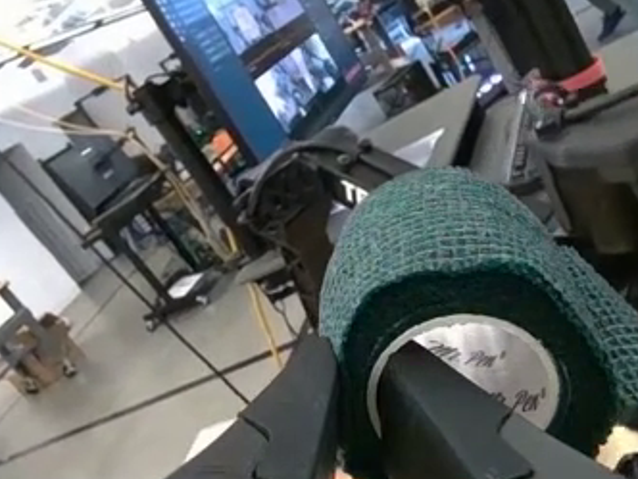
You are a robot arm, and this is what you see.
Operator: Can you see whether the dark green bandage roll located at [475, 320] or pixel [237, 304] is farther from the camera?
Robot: Pixel [237, 304].
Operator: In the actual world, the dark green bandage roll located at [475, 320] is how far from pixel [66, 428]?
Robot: 14.0 ft.
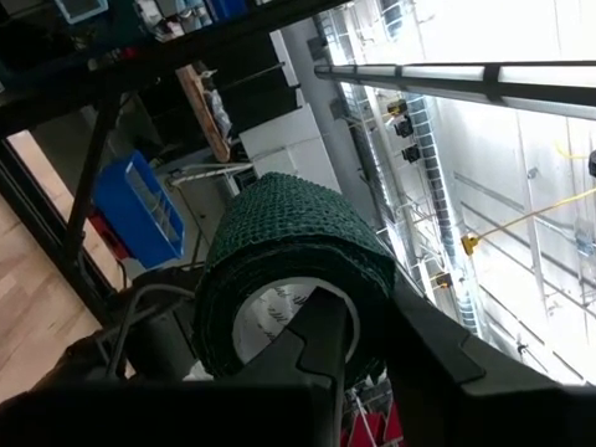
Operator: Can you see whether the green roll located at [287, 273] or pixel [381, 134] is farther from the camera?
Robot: Pixel [381, 134].
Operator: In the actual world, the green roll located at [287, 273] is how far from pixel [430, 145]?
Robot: 15.5 ft.
